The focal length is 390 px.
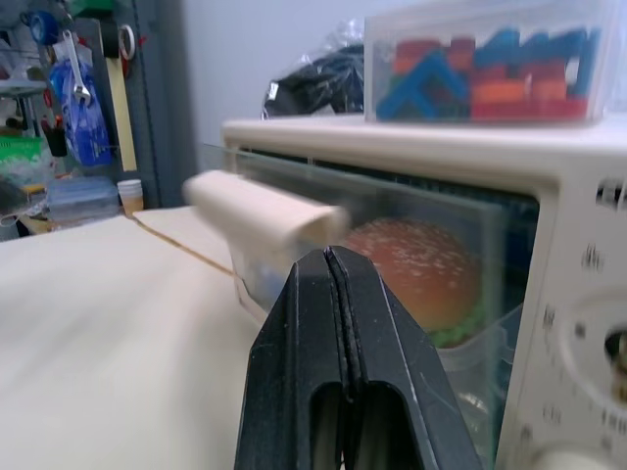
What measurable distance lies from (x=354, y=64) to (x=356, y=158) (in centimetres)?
51.2

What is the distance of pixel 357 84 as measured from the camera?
25.37 inches

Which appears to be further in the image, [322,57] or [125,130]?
[125,130]

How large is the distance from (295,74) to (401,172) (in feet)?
1.84

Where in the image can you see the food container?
(477, 356)

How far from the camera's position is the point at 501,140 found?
0.13 metres

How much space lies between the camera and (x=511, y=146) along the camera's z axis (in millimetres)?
129

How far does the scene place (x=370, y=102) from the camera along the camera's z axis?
0.21m

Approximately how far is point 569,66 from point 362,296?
15.0cm

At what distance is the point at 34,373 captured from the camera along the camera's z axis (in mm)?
313

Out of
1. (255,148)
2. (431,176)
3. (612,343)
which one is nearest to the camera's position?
(612,343)

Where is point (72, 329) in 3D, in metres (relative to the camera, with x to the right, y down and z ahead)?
(-0.229, 0.093, 0.371)

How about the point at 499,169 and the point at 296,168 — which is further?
the point at 296,168

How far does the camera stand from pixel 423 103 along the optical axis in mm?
195

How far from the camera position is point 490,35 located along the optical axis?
0.17 meters

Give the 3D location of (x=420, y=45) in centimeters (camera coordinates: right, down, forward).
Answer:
(5.5, -9.2, 18.9)

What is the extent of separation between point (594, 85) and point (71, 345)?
16.41 inches

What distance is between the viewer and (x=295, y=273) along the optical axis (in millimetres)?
78
